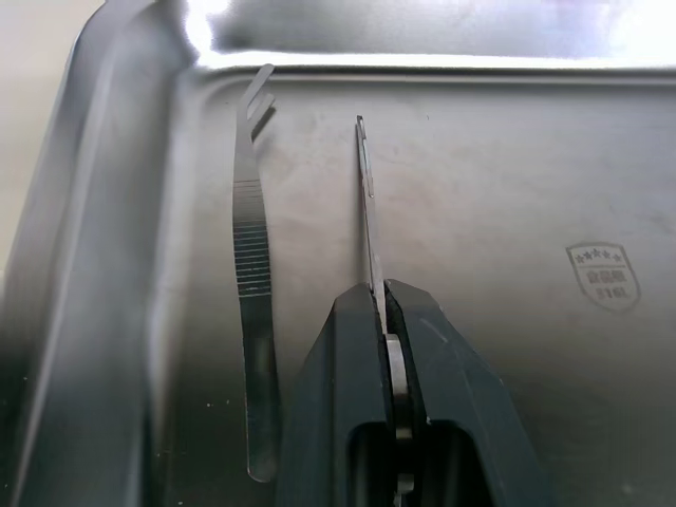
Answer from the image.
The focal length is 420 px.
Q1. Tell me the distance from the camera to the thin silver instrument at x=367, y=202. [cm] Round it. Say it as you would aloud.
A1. Twelve centimetres

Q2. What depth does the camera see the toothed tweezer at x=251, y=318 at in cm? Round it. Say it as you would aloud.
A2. Ten centimetres

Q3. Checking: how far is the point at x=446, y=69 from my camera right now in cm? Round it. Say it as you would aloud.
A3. Fifteen centimetres

